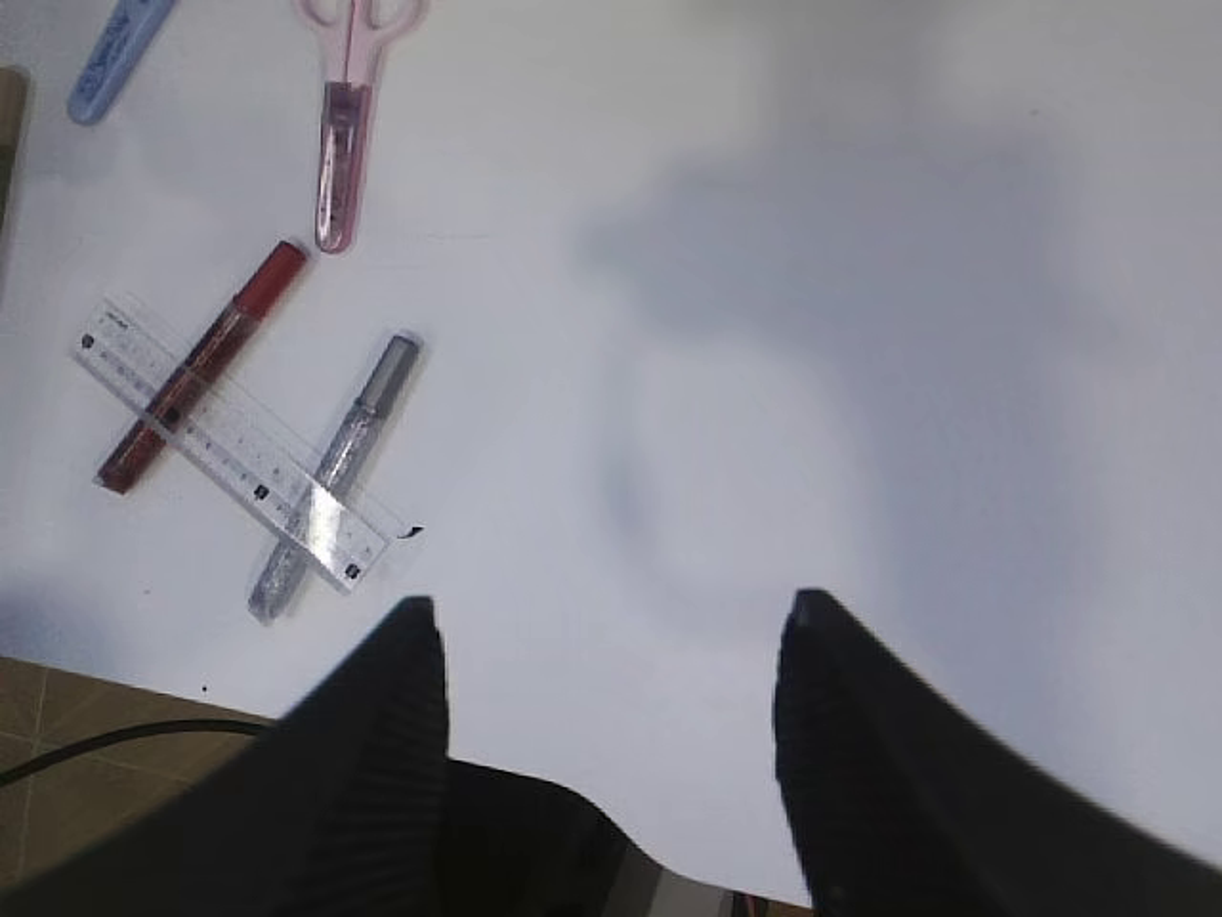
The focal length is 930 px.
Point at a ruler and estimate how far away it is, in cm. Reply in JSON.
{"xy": [226, 438], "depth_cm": 39.0}
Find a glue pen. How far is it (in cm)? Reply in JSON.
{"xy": [252, 304], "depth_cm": 38.5}
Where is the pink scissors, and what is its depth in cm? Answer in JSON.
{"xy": [350, 39], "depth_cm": 38.6}
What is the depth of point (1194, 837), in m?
0.332
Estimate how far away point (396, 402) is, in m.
0.385
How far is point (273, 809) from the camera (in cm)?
7.3
